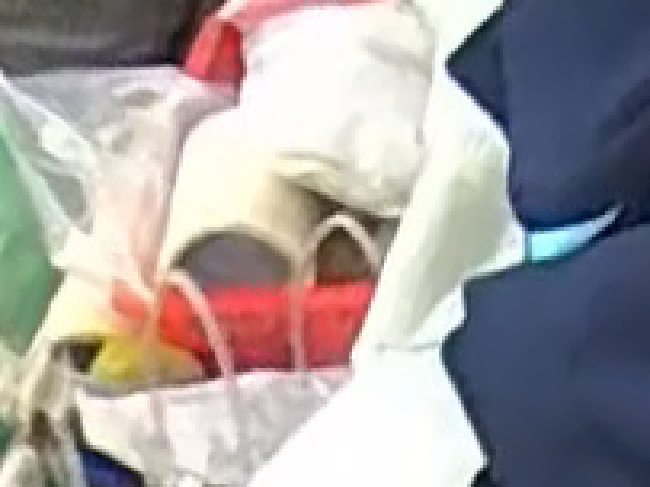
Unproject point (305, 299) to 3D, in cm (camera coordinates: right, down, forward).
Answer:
(-1.1, 3.2, 119.3)

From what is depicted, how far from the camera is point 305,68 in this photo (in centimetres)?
143.0

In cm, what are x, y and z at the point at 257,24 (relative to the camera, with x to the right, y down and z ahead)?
(-4.9, -16.1, 153.1)

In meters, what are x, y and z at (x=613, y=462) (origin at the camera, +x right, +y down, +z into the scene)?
(0.071, 0.054, 0.506)

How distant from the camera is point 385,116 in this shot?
1.35 metres

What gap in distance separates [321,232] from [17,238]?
39.0 cm

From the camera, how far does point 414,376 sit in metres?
0.64

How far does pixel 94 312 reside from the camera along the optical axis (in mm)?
1311

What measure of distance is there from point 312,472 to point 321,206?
63.1 centimetres

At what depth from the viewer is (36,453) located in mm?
1096

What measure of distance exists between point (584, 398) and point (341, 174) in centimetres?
76.0

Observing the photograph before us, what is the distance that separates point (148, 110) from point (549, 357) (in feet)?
3.03

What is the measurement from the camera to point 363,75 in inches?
54.83

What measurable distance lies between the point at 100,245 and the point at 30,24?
4.109 ft

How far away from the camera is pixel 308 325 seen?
1184mm

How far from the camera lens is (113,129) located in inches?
55.61

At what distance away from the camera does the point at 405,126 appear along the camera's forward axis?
133.9cm
